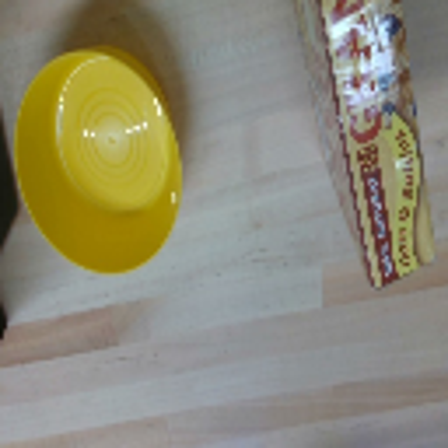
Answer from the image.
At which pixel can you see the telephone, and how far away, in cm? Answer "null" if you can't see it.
null
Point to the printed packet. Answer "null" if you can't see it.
372,131
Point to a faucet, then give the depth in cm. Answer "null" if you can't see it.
null
